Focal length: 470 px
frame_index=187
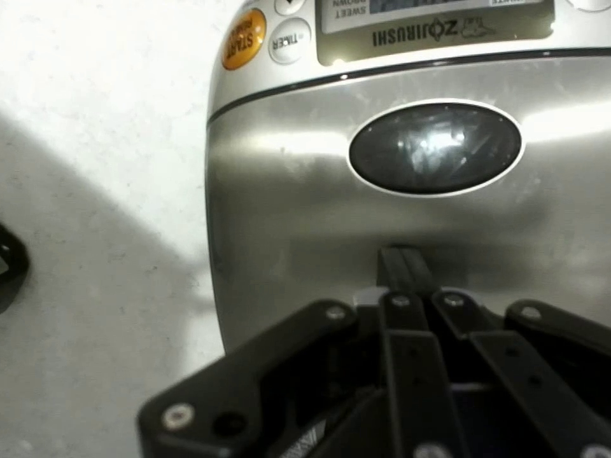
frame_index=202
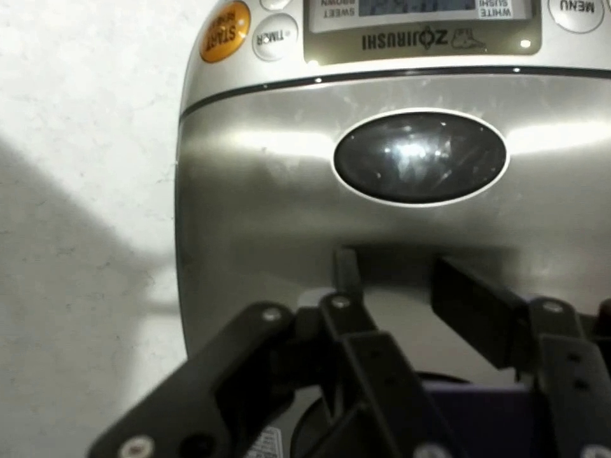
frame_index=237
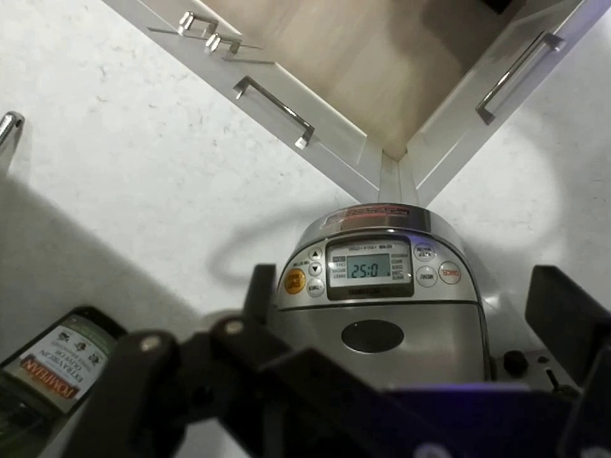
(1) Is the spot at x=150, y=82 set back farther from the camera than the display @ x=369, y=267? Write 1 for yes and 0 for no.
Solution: 1
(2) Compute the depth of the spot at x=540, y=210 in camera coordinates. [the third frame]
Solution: 57.6 centimetres
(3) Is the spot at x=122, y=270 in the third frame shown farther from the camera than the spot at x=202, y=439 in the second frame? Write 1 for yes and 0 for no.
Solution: 1
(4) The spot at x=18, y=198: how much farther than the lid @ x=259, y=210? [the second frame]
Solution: 24.0 centimetres
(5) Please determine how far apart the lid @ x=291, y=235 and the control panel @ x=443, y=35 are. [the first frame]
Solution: 9.3 centimetres
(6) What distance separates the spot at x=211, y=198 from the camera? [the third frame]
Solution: 64.1 centimetres
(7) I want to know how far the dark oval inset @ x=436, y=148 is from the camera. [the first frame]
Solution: 16.3 centimetres
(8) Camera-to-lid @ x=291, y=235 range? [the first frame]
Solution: 18.9 centimetres
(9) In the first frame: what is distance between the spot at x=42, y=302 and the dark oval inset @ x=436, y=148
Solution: 47.0 centimetres
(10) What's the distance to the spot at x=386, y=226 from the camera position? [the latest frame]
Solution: 47.6 centimetres
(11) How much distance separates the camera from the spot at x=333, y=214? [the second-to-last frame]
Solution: 16.7 centimetres
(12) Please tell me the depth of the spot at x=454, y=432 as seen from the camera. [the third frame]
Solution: 8.3 centimetres
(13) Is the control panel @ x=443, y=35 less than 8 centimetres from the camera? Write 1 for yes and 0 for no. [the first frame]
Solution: 0
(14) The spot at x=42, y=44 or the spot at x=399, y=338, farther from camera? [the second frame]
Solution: the spot at x=42, y=44
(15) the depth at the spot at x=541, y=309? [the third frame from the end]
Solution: 11.9 centimetres
